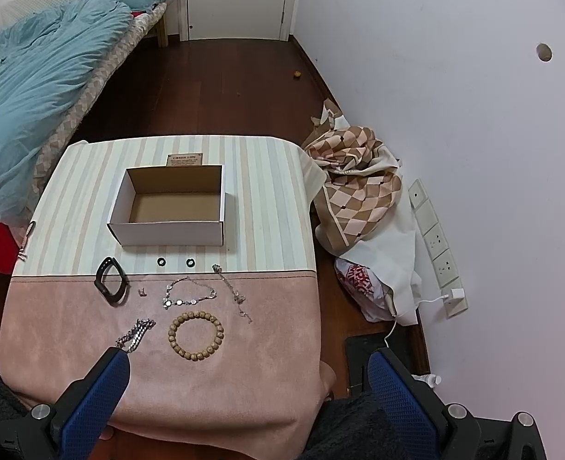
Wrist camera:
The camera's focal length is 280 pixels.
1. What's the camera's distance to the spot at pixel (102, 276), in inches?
The depth is 15 inches.
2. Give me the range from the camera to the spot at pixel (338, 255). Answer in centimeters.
Roughly 92 centimeters from the viewpoint.
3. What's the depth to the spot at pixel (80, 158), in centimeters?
I'd estimate 53 centimeters.
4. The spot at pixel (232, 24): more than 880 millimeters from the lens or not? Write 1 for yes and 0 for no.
1
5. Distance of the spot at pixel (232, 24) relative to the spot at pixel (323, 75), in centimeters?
~108 centimeters
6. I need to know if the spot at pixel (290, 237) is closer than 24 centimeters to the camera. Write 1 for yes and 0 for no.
0
